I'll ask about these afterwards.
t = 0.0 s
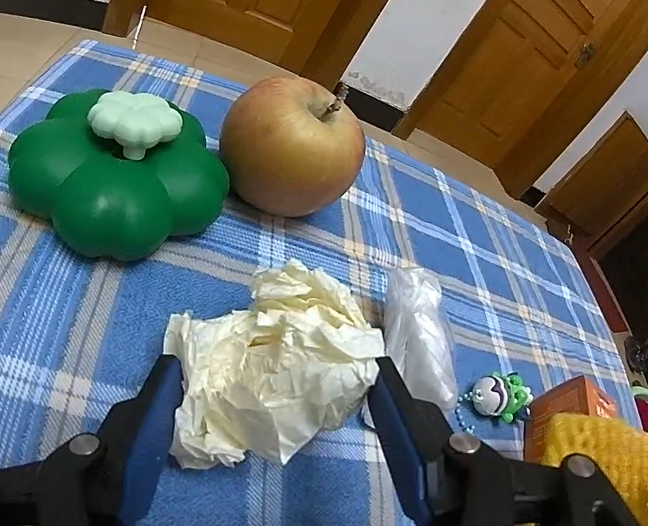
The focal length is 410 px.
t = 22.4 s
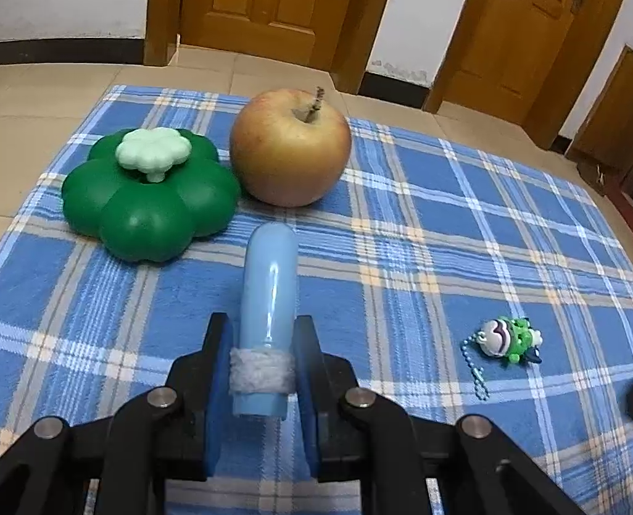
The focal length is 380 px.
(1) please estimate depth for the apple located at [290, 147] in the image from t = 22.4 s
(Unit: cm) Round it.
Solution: about 19cm
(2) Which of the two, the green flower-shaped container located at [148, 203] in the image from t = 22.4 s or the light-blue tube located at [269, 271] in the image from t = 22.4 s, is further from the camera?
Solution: the green flower-shaped container
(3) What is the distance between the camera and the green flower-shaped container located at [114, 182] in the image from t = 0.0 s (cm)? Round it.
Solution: about 13cm
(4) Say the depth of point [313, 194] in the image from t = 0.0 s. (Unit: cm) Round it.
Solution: about 18cm
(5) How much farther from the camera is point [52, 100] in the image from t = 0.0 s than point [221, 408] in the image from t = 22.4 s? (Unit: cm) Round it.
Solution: 9cm
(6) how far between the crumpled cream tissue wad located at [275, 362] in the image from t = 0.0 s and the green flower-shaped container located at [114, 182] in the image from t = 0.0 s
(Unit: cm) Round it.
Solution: about 9cm
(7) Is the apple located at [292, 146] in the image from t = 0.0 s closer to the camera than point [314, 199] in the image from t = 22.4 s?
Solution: yes
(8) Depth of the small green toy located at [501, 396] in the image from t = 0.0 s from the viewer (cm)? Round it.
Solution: about 18cm
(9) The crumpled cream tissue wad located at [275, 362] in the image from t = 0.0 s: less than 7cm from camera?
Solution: no
